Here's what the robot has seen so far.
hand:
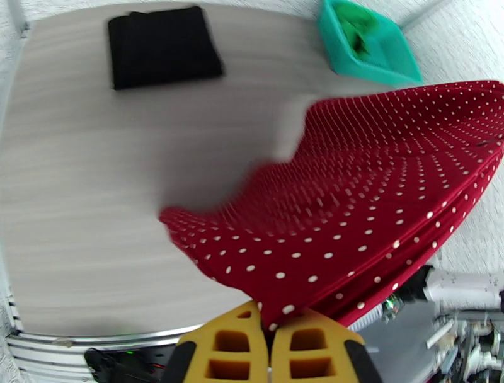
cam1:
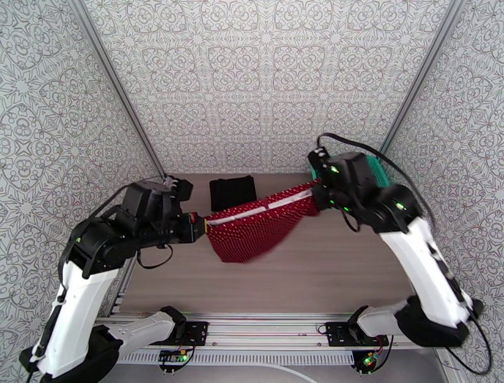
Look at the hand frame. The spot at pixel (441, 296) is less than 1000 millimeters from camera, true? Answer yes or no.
Yes.
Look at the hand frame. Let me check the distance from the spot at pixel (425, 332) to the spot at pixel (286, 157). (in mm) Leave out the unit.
773
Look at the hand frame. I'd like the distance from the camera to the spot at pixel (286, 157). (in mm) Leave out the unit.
549
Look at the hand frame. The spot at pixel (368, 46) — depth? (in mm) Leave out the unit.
774
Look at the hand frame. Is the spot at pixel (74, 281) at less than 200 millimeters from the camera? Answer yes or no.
No.
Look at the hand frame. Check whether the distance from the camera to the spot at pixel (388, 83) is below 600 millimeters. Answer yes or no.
No.
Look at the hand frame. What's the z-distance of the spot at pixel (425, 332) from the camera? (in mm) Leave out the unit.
665
